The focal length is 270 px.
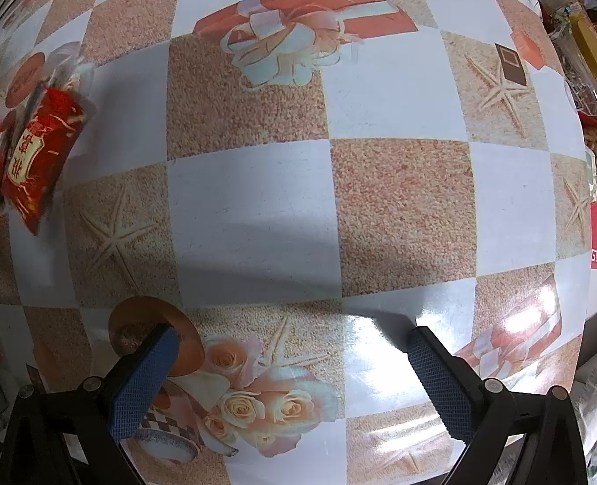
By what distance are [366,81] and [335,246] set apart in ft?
0.276

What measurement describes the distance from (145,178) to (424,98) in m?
0.149

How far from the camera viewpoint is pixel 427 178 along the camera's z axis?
12.2cm

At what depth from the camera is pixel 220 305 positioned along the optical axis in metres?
0.127

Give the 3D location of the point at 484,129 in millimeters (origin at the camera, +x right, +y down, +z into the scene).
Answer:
(105, -64, 118)

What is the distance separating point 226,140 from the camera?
0.388 feet

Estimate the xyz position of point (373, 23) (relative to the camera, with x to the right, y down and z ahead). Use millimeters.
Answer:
(42, -119, 109)

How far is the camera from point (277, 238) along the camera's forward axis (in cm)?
12.4

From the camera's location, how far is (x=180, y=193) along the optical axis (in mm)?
121

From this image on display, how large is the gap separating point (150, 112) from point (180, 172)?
40 mm

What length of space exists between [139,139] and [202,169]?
0.137 ft

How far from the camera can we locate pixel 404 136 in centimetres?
11.9

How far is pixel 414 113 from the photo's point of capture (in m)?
0.118

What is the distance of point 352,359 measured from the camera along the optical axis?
0.131 m

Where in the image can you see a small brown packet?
(510, 63)
